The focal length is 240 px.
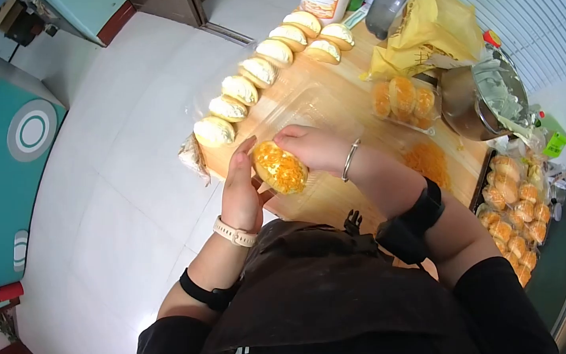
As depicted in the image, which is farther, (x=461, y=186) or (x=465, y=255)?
(x=461, y=186)

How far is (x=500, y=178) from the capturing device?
1.570 feet

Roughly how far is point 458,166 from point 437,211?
0.43 metres

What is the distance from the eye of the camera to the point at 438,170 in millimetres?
539

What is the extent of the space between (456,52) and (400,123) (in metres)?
0.24

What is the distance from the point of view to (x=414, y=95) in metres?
0.47

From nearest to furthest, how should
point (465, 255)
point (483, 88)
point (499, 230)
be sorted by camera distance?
point (465, 255)
point (499, 230)
point (483, 88)

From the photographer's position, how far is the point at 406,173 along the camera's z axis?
268mm

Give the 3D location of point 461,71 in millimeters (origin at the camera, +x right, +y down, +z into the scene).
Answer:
(402, -253, 408)

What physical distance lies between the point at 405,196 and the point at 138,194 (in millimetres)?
1437

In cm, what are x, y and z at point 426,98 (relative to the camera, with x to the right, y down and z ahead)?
(33.0, -18.9, 47.4)

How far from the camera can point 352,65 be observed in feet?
1.88

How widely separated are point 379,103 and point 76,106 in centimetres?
173.9

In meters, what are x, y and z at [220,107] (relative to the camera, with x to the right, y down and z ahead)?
(-0.139, -0.154, 0.514)

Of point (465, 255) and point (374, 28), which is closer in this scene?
point (465, 255)

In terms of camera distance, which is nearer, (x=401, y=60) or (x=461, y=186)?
(x=401, y=60)

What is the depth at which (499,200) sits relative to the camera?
19.34 inches

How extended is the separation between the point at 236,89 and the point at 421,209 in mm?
438

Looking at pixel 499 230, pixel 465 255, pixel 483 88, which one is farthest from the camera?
pixel 483 88

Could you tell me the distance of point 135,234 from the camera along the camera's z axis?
1.30 m

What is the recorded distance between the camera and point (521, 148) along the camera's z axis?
0.48 m

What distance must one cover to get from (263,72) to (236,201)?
34.5cm

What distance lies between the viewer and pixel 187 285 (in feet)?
0.98
